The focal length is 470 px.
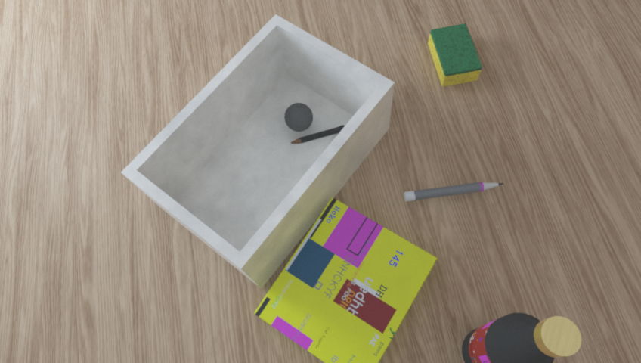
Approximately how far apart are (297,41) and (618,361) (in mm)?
573

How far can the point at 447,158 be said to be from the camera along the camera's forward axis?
0.684 meters

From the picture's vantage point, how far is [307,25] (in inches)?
31.50

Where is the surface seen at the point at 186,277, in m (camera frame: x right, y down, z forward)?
(-0.184, 0.131, 0.643)

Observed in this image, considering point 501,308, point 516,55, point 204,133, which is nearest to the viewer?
point 501,308

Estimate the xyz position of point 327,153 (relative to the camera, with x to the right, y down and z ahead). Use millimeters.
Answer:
(9, -33, 567)

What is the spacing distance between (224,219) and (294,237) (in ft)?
0.372

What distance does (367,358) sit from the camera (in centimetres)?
56.2

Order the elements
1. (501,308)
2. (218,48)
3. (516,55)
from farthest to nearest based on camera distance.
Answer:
(218,48) > (516,55) > (501,308)

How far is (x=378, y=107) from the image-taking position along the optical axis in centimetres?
60.4

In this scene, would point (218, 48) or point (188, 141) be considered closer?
point (188, 141)

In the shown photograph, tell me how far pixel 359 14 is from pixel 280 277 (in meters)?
0.467

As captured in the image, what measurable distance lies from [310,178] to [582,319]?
38.3 centimetres

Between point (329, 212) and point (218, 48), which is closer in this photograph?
point (329, 212)

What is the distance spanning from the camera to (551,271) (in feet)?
2.004

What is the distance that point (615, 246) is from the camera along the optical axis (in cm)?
61.8

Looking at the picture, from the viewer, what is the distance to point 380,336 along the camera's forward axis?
1.872 ft

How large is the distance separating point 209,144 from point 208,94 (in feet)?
0.297

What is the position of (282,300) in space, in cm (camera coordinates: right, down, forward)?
(-4.9, 15.1, 59.6)

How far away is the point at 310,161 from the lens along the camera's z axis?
69.5cm

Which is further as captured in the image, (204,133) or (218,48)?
(218,48)

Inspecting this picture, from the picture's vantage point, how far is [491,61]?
2.442ft

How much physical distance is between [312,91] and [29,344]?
1.746ft
